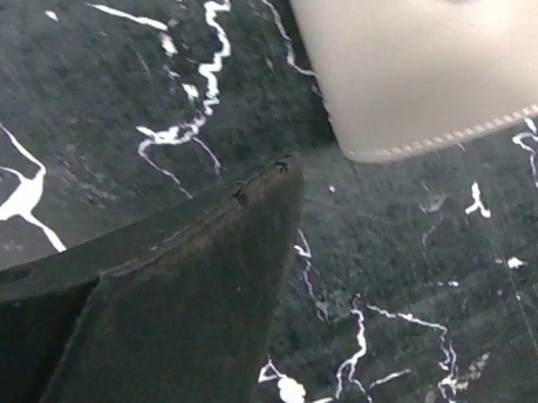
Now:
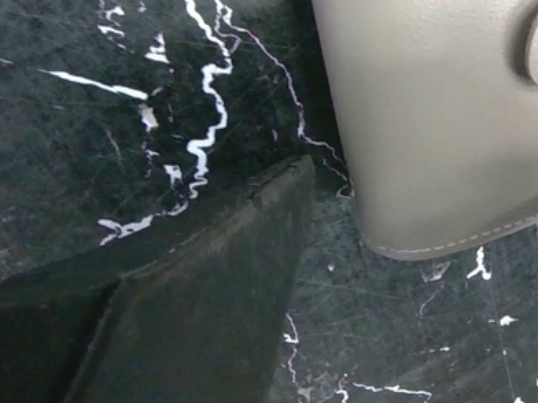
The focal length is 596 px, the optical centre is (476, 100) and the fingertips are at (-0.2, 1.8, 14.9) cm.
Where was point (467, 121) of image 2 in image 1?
[396, 29]
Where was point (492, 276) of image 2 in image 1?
[491, 214]
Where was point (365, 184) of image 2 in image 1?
[329, 93]
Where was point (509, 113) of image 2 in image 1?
[433, 22]
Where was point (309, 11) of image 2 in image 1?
out of view
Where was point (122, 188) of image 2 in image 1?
[153, 101]
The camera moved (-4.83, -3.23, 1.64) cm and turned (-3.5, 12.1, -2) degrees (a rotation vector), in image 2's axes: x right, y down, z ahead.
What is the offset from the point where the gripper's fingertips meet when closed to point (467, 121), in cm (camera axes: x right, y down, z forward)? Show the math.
Same point in image 1: (396, 29)
Lens distortion: small
Corrected for the turn = (396, 29) rotated by (3.5, -12.1, 2) degrees = (264, -18)
Parallax in x = 264 - 467 = -203 px
Pixels from centre = 264 - 476 = -212 px
Depth = (focal length × move right - pixels from centre × move ahead) / parallax = (596 × (-4.83) - (-212) × 1.64) / (-203) = (-2878.68 - (-347.68)) / (-203) = -2531 / (-203) = 12.5 cm
Right of the camera = (x - centre x) × depth / focal length = (467 - 476) × 12.5 / 596 = -0.2 cm
Down from the camera = (y - centre y) × depth / focal length = (121 - 100) × 12.5 / 596 = 0.4 cm
Offset = (right, down, depth) - fingertips = (-0.2, 0.4, 12.5) - (-0.2, 1.8, 14.9) = (0.0, -1.4, -2.4) cm
If I closed now, would that point be between the fingertips? no
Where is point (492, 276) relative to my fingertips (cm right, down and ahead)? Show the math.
Same point in image 1: (491, 214)
Lens distortion: small
Corrected for the turn = (491, 214) rotated by (3.5, -12.1, 2) degrees = (361, 176)
Parallax in x = 361 - 492 = -131 px
Pixels from centre = 361 - 476 = -115 px
Depth = (focal length × move right - pixels from centre × move ahead) / parallax = (596 × (-4.83) - (-115) × 1.64) / (-131) = (-2878.68 - (-188.6)) / (-131) = -2690.08 / (-131) = 20.5 cm
Right of the camera = (x - centre x) × depth / focal length = (492 - 476) × 20.5 / 596 = 0.6 cm
Down from the camera = (y - centre y) × depth / focal length = (276 - 100) × 20.5 / 596 = 6.1 cm
Offset = (right, down, depth) - fingertips = (0.6, 6.1, 20.5) - (-0.2, 1.8, 14.9) = (0.8, 4.3, 5.6) cm
If I closed now, would that point be between the fingertips? no
